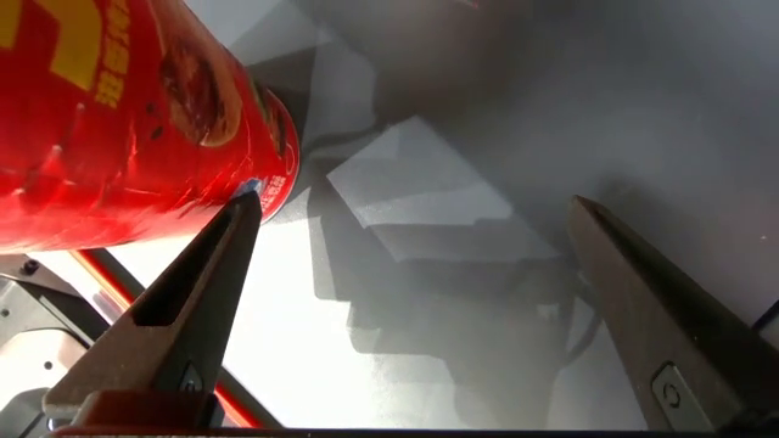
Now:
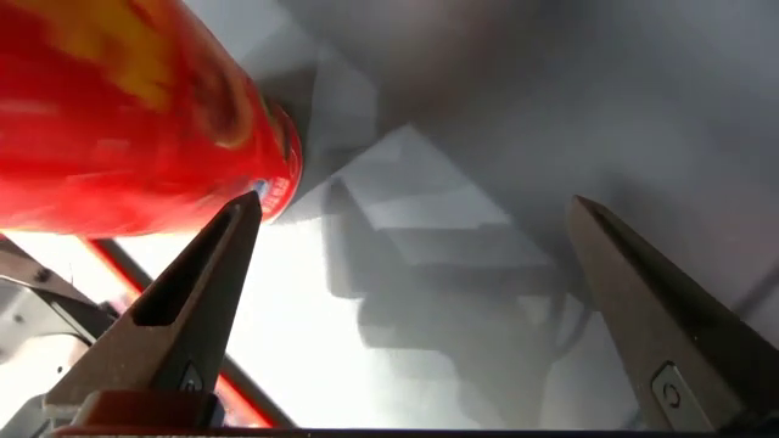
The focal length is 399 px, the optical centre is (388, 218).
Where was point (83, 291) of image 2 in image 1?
[70, 283]
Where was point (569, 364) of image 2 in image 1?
[578, 367]
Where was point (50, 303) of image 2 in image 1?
[37, 297]
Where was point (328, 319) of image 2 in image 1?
[326, 320]
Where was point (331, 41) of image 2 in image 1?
[330, 24]
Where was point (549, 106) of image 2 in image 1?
[562, 95]
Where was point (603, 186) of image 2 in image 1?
[617, 181]
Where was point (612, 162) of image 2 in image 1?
[628, 156]
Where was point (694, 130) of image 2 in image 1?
[715, 123]
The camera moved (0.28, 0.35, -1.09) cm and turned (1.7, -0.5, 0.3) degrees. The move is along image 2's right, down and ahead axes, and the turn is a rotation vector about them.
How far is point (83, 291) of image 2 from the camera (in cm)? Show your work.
In image 1: (70, 283)
Lens distortion: small
Corrected for the turn = (70, 283) rotated by (-1.7, 0.5, -0.3) degrees = (74, 296)
Disparity in x = 74 - 83 = -9 px, too small to triangulate
Depth: about 36.4 cm
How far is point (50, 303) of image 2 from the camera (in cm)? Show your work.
In image 1: (37, 297)
Lens distortion: small
Corrected for the turn = (37, 297) rotated by (-1.7, 0.5, -0.3) degrees = (41, 311)
Disparity in x = 41 - 50 = -9 px, too small to triangulate
Depth: about 33.4 cm
